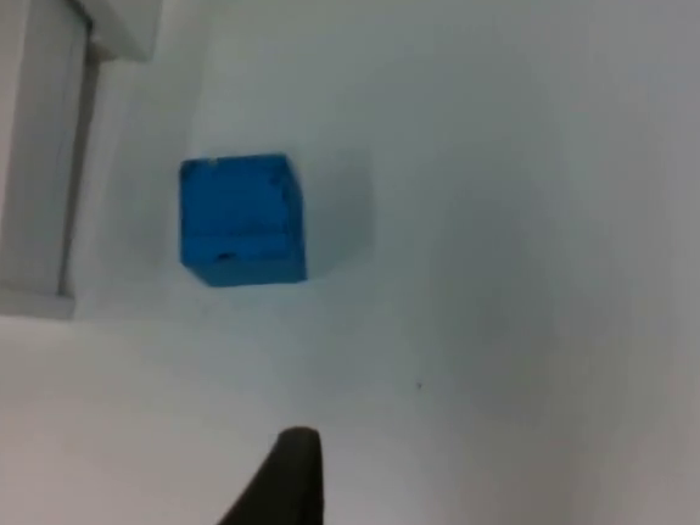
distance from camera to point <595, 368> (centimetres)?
approx. 34.6 centimetres
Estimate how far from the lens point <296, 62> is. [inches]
approx. 16.0 inches
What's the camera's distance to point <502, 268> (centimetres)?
approx. 36.4 centimetres
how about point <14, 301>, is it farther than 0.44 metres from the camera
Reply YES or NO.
NO
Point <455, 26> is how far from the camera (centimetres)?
approx. 40.6 centimetres
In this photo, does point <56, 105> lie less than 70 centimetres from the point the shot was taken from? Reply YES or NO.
YES
